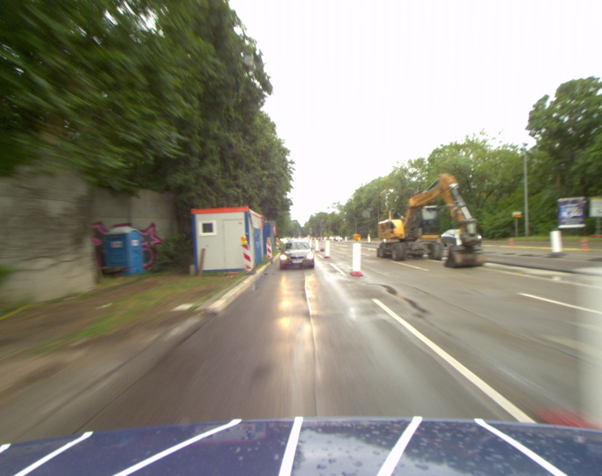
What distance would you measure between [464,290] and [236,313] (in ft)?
21.1

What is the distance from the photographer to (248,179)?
25.3m

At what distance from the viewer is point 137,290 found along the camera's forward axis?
11.7 metres

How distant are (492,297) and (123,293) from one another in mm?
10614

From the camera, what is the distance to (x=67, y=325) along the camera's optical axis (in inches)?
296

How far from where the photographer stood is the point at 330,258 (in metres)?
25.9

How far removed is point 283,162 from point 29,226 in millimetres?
52393

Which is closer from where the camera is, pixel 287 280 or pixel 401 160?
pixel 287 280

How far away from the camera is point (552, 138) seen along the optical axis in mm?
36387

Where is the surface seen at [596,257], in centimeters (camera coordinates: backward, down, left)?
(-1675, 94, -1406)

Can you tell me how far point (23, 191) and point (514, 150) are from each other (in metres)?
51.8

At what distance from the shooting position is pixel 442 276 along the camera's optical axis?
1305 centimetres

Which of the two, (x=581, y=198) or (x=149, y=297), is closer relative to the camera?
(x=149, y=297)

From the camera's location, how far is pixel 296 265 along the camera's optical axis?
1759 centimetres

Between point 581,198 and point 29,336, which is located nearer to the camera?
point 29,336

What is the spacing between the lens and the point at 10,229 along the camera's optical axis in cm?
859

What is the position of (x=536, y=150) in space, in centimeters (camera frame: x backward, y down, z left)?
(-4297, -1061, -2864)

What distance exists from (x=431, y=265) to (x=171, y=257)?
1284 centimetres

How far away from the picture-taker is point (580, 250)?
21052 millimetres

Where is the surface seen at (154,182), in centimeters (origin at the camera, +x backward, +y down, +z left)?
(-1851, -293, 773)

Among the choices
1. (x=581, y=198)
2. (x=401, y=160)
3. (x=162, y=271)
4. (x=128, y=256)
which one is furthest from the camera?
(x=401, y=160)

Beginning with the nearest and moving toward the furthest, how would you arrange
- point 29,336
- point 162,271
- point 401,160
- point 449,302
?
point 29,336, point 449,302, point 162,271, point 401,160

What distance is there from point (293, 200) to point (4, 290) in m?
53.6
